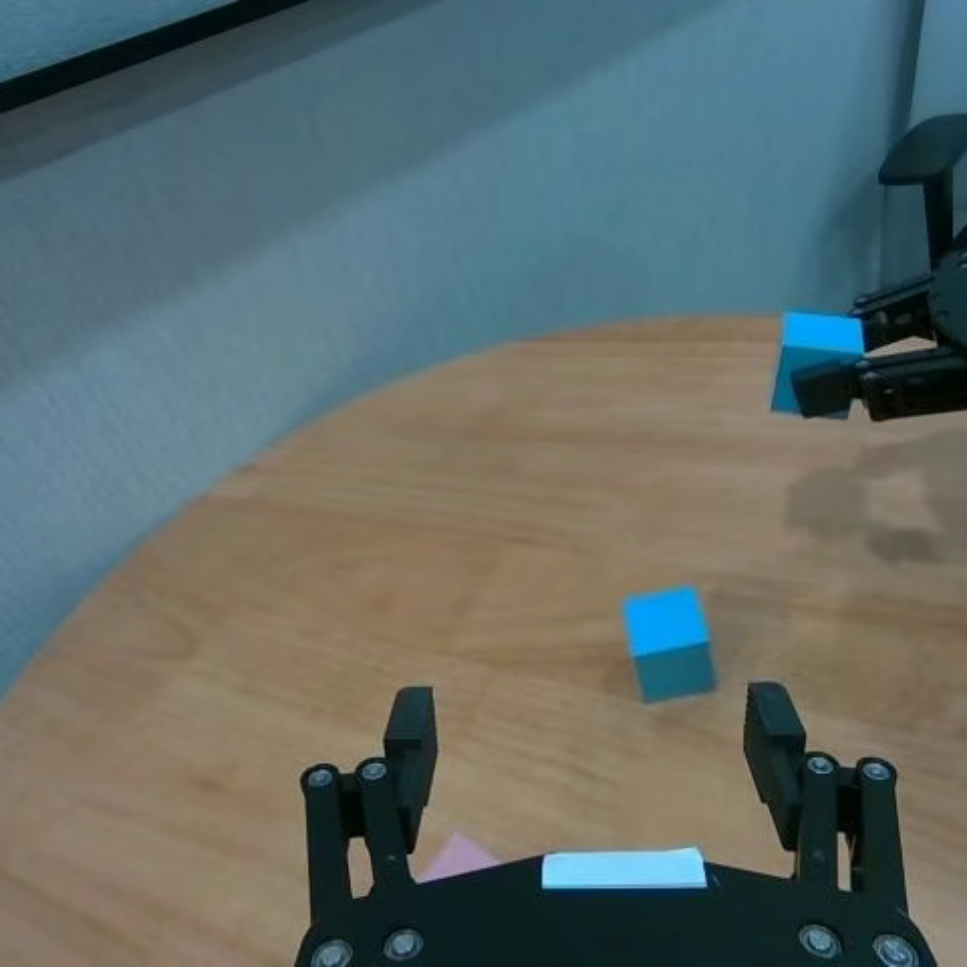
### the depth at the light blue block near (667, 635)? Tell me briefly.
Roughly 30cm.

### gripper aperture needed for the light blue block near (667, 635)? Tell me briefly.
About 3cm.

